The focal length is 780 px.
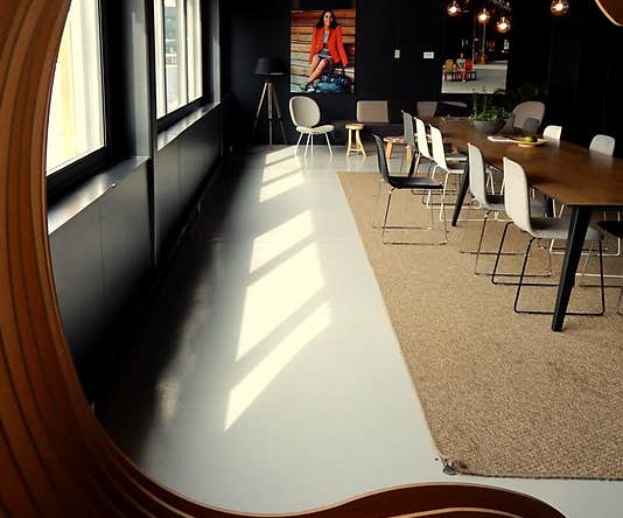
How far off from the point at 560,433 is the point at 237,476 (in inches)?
58.3

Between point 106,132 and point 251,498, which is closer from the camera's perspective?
point 251,498

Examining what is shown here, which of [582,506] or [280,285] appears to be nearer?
[582,506]

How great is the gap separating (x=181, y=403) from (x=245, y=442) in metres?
0.52

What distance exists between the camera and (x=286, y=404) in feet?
12.5

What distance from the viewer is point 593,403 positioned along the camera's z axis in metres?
3.91

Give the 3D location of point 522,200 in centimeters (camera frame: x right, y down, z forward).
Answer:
(139, -39, 524)

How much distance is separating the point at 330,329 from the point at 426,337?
58 cm

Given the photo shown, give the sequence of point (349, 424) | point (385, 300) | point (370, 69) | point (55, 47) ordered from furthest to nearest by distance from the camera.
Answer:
point (370, 69), point (385, 300), point (349, 424), point (55, 47)

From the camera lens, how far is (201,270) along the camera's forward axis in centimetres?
619

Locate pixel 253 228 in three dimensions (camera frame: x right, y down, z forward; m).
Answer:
(-0.58, -0.31, 7.67)

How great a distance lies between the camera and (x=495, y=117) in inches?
330

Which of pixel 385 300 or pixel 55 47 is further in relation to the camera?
pixel 385 300

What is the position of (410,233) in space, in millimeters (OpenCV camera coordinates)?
(929, -241, 7459)

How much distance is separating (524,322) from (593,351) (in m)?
0.57

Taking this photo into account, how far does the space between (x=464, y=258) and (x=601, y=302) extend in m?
1.39

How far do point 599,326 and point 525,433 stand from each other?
1.70 metres

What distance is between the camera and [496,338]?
4.76 m

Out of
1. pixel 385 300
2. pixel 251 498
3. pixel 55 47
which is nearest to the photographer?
pixel 55 47

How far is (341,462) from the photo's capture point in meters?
3.28

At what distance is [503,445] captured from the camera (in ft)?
11.4

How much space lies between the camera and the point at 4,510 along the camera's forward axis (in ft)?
4.42

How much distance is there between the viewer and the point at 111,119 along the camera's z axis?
527cm
